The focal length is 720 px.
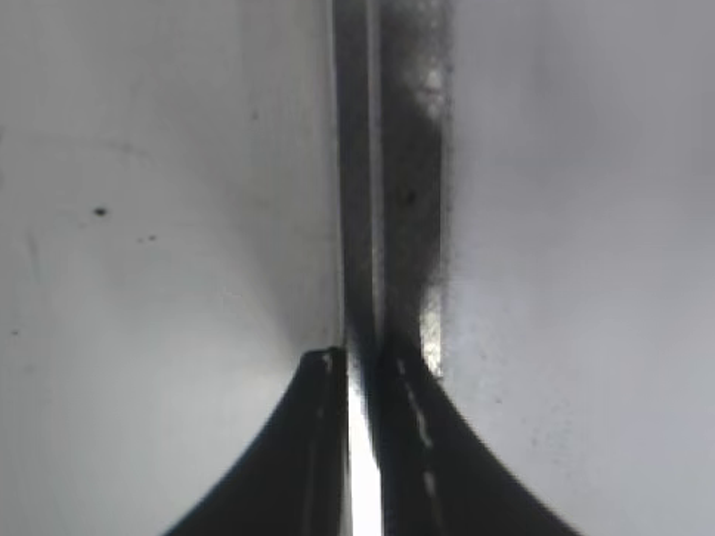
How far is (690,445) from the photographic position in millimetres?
140

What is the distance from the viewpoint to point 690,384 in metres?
0.13

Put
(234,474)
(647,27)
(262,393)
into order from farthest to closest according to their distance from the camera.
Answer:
(262,393), (647,27), (234,474)

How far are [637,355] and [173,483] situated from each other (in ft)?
0.28

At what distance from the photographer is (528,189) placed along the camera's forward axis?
0.12 meters

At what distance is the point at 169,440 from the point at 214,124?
0.06 metres

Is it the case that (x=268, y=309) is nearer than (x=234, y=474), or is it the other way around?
(x=234, y=474)

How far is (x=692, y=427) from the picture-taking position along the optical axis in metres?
0.14

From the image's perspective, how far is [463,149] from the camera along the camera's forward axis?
0.366 ft

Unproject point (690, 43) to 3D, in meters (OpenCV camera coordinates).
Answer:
(0.049, -0.033, 0.107)

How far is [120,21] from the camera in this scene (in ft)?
0.33

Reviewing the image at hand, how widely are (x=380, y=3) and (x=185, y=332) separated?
63 millimetres

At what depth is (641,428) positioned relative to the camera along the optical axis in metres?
0.14

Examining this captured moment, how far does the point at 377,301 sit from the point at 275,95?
0.04 metres

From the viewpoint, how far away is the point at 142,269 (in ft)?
0.39

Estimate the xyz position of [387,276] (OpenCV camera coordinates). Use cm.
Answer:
(0.5, 0.1, 12.0)

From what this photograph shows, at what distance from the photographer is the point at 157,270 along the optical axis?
11.8 centimetres

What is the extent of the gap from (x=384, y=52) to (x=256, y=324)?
1.96 inches

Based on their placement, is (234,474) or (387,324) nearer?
(234,474)

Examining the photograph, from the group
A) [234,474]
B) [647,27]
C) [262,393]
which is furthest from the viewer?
[262,393]

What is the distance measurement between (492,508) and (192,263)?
6.3cm

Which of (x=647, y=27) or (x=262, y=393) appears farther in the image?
(x=262, y=393)

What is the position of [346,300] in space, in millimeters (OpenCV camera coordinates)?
(-2, 5, 122)
